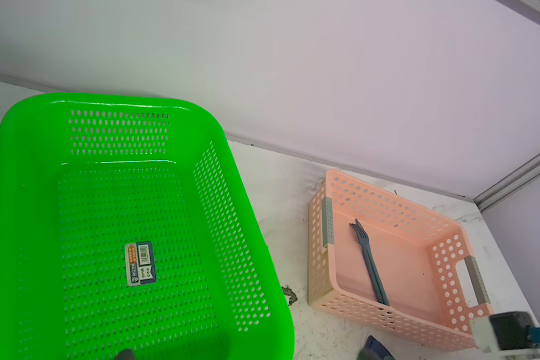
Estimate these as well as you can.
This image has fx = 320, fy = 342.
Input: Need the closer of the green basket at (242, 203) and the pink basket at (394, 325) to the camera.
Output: green basket
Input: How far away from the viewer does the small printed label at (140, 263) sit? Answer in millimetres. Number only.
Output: 415
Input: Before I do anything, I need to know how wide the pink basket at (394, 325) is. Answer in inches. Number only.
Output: 12.0
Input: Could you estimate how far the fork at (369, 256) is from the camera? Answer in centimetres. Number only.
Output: 57.2
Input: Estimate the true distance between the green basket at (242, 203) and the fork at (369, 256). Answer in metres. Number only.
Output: 0.291
